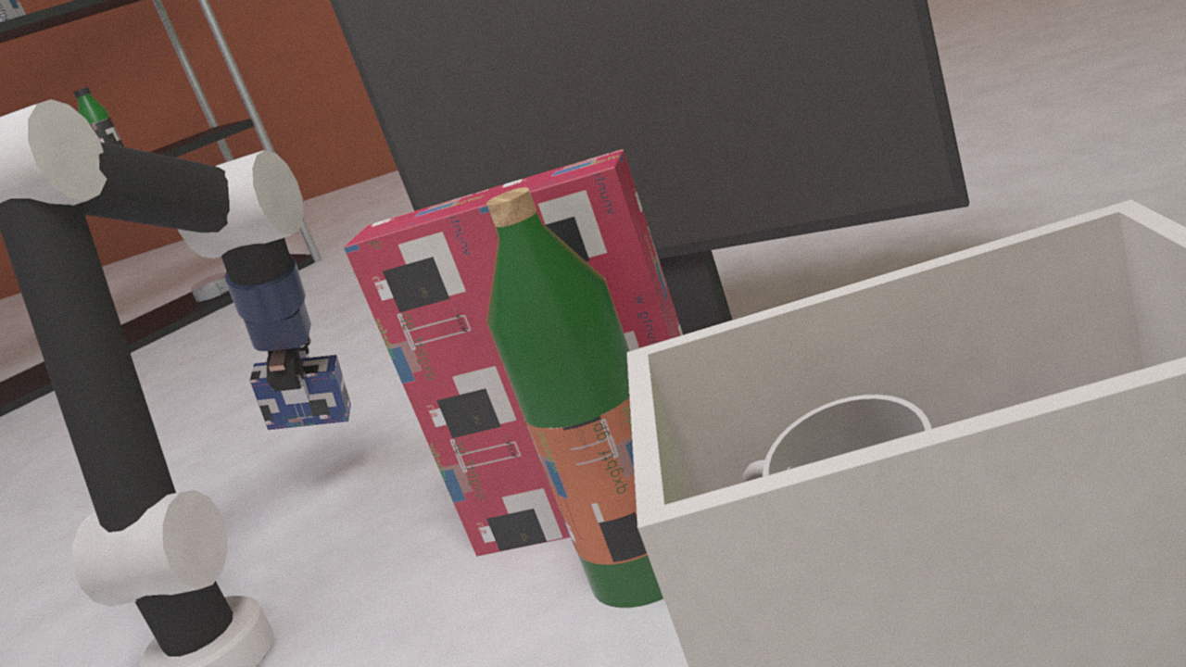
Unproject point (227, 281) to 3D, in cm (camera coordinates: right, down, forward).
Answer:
(-34.8, -5.0, 100.7)

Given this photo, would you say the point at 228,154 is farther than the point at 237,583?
Yes

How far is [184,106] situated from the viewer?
316.8 cm

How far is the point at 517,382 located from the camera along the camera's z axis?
731mm

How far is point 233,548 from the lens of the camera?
1098 millimetres

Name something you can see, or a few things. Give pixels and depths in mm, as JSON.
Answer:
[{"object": "box", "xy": [320, 390], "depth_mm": 1106}, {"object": "bottle", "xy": [572, 394], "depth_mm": 716}]

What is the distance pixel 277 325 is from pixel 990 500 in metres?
0.763

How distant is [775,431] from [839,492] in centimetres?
19.8

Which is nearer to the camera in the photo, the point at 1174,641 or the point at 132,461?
the point at 1174,641

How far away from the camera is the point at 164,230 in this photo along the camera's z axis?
3.319 meters

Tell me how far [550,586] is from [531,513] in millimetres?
76

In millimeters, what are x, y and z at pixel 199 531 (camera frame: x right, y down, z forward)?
(-316, 159, 850)

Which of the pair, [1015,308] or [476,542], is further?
[476,542]

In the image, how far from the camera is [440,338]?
2.759 feet

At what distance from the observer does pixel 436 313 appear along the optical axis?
833 mm

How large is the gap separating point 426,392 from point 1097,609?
0.541 metres

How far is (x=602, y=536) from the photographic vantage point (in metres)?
0.758

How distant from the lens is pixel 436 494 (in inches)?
41.78
